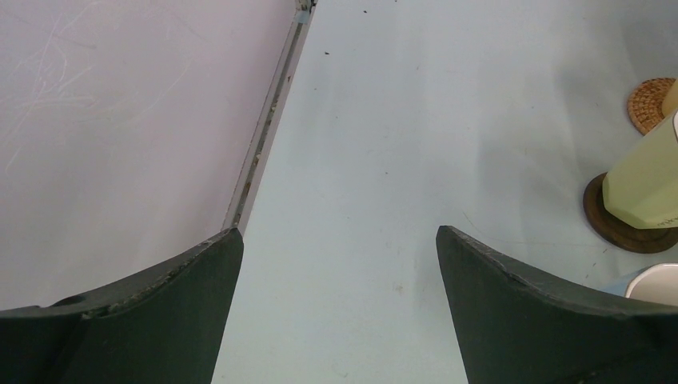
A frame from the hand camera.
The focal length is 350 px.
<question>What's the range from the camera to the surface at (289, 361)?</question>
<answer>roughly 314 millimeters</answer>
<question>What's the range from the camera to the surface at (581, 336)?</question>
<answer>roughly 60 millimeters</answer>
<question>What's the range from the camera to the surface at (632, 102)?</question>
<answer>roughly 403 millimeters</answer>
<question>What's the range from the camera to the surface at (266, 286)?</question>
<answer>roughly 345 millimeters</answer>
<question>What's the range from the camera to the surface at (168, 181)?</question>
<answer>roughly 319 millimeters</answer>
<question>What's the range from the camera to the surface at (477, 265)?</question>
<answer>roughly 105 millimeters</answer>
